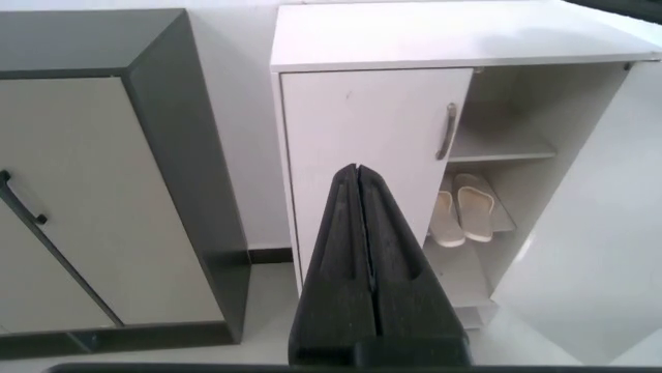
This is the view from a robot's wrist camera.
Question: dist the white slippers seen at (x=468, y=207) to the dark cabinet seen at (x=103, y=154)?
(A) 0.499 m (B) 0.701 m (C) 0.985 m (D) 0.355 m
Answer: (B) 0.701 m

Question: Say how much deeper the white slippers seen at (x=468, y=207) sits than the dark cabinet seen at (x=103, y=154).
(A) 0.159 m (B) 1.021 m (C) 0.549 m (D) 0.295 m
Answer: (D) 0.295 m

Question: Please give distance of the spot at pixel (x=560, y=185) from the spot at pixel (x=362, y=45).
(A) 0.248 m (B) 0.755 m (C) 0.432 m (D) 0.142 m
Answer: (C) 0.432 m

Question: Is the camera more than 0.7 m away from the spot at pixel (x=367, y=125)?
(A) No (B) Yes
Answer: (A) No

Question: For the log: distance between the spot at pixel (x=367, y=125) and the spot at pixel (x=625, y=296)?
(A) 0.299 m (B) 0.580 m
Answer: (B) 0.580 m

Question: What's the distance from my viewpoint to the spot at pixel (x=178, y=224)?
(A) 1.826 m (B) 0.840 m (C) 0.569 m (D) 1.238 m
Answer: (C) 0.569 m

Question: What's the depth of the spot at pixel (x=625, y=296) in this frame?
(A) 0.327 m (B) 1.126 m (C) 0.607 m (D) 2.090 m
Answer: (C) 0.607 m

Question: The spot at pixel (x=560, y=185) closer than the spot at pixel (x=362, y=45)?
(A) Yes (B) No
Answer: (B) No

